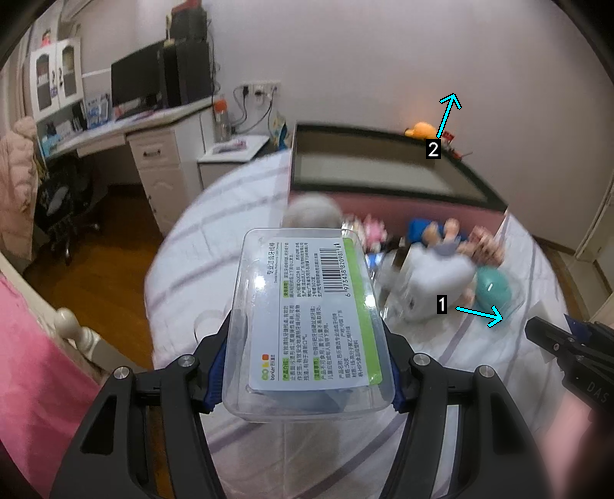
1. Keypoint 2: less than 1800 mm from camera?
yep
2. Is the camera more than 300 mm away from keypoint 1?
nope
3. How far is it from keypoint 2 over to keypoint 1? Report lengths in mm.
1432 mm
